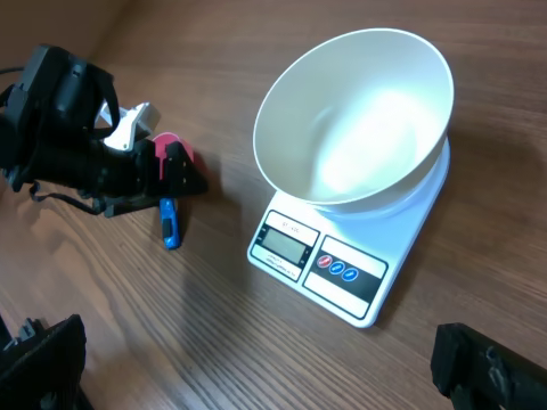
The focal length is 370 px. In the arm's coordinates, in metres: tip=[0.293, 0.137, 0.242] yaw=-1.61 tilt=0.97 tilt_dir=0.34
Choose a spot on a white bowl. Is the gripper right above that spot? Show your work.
White bowl: pixel (354, 114)
Spot straight below the gripper: (415, 367)
Offset right in the picture: about -0.014 m
Offset up in the picture: about 0.231 m
Picture right, in the arm's axes = (cos(yaw), sin(yaw)) = (cos(-1.61), sin(-1.61)) = (-0.039, -0.999)
Picture up, in the arm's axes = (-sin(yaw), cos(yaw)) = (0.999, -0.039)
Move = offset right * picture right + offset up * picture up = -0.014 * (-0.039, -0.999) + 0.231 * (0.999, -0.039) = (0.231, 0.005) m
Goal = tip + move = (0.293, 0.137) + (0.231, 0.005) = (0.524, 0.142) m
Distance to move = sqrt(0.231^2 + 0.005^2) = 0.231 m
Lined up (within 0.02 m)? 0.231 >= 0.02, so no
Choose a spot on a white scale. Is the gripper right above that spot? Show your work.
White scale: pixel (329, 264)
Spot straight below the gripper: (415, 367)
Offset right in the picture: about -0.060 m
Offset up in the picture: about 0.089 m
Picture right, in the arm's axes = (cos(yaw), sin(yaw)) = (cos(-1.61), sin(-1.61)) = (-0.039, -0.999)
Picture up, in the arm's axes = (-sin(yaw), cos(yaw)) = (0.999, -0.039)
Move = offset right * picture right + offset up * picture up = -0.060 * (-0.039, -0.999) + 0.089 * (0.999, -0.039) = (0.091, 0.056) m
Goal = tip + move = (0.293, 0.137) + (0.091, 0.056) = (0.384, 0.193) m
Distance to move = sqrt(0.091^2 + 0.056^2) = 0.107 m
Lined up (within 0.02 m)? 0.107 >= 0.02, so no
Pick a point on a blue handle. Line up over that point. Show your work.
Blue handle: pixel (170, 222)
Spot straight below the gripper: (415, 367)
Offset right in the picture: about -0.270 m
Offset up in the picture: about 0.174 m
Picture right, in the arm's axes = (cos(yaw), sin(yaw)) = (cos(-1.61), sin(-1.61)) = (-0.039, -0.999)
Picture up, in the arm's axes = (-sin(yaw), cos(yaw)) = (0.999, -0.039)
Move = offset right * picture right + offset up * picture up = -0.270 * (-0.039, -0.999) + 0.174 * (0.999, -0.039) = (0.184, 0.263) m
Goal = tip + move = (0.293, 0.137) + (0.184, 0.263) = (0.477, 0.400) m
Distance to move = sqrt(0.184^2 + 0.263^2) = 0.321 m
Lined up before the move (within 0.02 m)? 0.321 >= 0.02, so no
